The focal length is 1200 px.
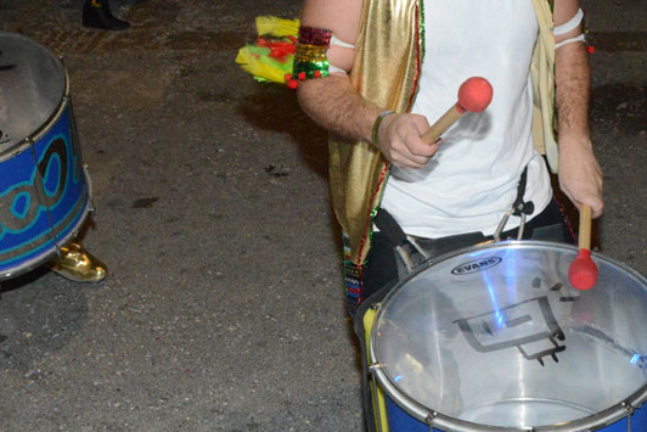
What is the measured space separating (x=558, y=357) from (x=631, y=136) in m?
3.02

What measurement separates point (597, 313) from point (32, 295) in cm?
254

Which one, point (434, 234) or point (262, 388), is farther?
point (262, 388)

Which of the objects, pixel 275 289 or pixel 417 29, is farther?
pixel 275 289

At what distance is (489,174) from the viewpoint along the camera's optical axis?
9.56 ft

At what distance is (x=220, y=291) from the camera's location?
4.52 meters

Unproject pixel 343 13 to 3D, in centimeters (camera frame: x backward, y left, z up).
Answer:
(-276, -5, 47)

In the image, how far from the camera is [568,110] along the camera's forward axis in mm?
2949

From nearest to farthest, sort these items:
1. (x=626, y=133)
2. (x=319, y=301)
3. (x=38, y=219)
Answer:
1. (x=38, y=219)
2. (x=319, y=301)
3. (x=626, y=133)

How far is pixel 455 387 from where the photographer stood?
269cm

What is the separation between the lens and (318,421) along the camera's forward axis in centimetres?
382

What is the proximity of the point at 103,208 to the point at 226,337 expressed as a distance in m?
1.15

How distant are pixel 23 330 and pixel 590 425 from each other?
102 inches

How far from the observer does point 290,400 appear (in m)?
3.92

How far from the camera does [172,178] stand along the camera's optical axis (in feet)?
17.5

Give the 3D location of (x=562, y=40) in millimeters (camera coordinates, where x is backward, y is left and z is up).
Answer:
(-2999, -595, 437)

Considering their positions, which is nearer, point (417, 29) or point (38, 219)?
point (417, 29)

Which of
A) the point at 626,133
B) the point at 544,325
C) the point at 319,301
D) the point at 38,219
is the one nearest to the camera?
the point at 544,325

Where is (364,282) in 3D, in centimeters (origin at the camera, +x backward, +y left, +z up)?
(-309, -10, -17)

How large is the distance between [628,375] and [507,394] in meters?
0.27

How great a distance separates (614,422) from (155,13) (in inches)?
216

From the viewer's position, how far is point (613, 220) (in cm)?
484

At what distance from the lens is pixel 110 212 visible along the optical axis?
16.7 ft
